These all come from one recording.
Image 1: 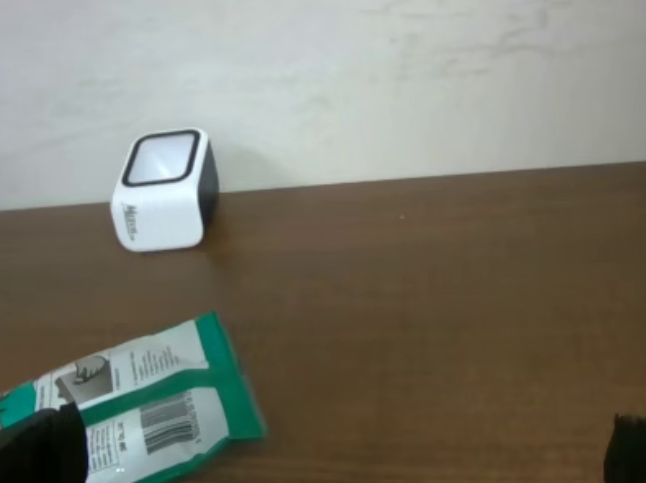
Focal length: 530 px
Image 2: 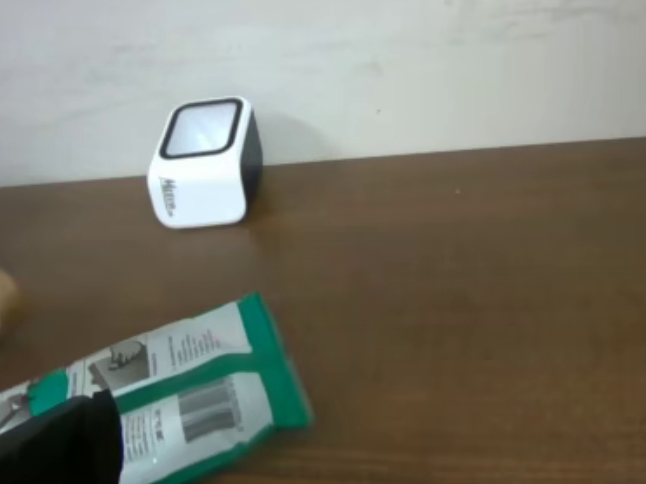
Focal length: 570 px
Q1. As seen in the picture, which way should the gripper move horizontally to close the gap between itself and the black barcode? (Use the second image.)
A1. left

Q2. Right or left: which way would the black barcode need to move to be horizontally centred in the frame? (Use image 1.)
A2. right

